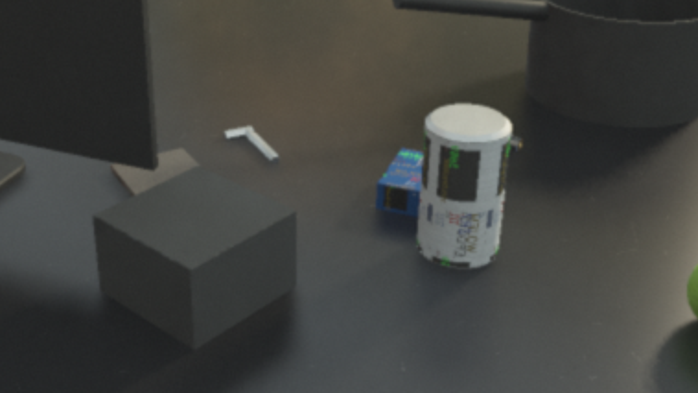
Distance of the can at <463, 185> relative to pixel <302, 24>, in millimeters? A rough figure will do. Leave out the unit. 613
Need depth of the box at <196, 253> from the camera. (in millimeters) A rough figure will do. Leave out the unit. 715
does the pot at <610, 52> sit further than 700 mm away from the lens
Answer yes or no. Yes
